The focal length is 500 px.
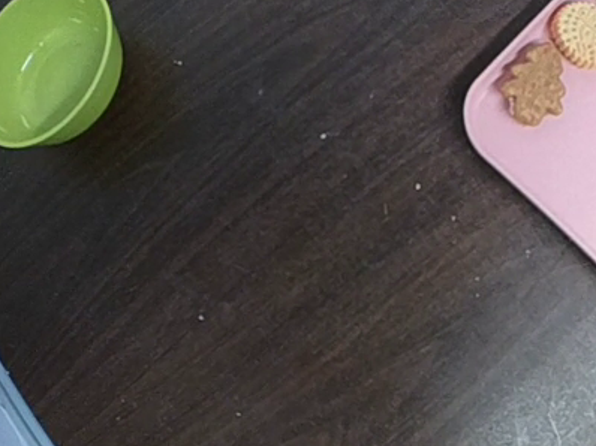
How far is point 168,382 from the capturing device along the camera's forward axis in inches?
11.71

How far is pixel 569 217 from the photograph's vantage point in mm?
268

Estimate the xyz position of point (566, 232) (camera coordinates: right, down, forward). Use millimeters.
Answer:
(153, 4, 260)

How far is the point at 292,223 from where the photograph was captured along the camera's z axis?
11.63 inches

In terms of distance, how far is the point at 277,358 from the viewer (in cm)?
28.9

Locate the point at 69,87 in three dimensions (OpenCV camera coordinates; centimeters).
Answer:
(-15.8, -9.3, 31.7)

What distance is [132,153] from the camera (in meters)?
0.32

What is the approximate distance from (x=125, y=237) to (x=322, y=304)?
0.13m

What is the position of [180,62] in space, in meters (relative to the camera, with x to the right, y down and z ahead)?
(-0.080, -0.105, 0.318)

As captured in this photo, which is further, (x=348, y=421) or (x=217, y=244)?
(x=217, y=244)

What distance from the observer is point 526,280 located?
0.891 feet

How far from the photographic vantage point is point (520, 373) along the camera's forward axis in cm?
26.6

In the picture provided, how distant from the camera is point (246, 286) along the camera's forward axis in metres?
0.30

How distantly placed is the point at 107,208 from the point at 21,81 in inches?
4.54

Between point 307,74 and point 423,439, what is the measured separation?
0.760 feet

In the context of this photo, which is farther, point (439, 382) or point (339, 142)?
point (339, 142)

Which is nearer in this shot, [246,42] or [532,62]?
[532,62]

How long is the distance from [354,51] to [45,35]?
216 mm

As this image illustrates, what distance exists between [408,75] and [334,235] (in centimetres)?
10.8

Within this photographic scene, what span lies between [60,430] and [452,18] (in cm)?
37.8

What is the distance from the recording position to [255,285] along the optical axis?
0.29m
